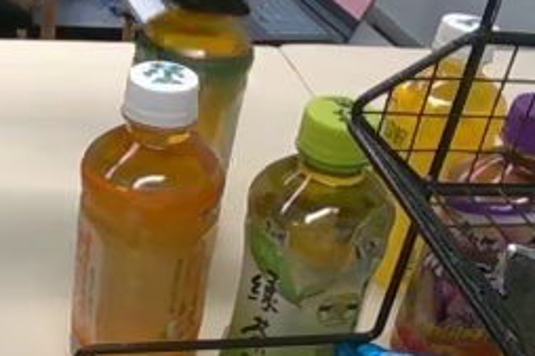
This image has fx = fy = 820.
- Held up as a printed transparency and seen from its reverse side, which side of the white cap @ (161, 87) would the lime cap @ (325, 144) be on, right or left?
Options: left | right
- left
- Suppose the robot is aiming for the white cap @ (161, 87) but is positioned above the lime cap @ (325, 144) by mistake. To fix this, should it move left or right?
Options: right | left
- left
- A scan reads the image's pixels row by row starting from the bottom. Which does it reach first, the green-capped bottle @ (321, 213) or the white cap @ (161, 87)?
Options: the green-capped bottle | the white cap
- the green-capped bottle
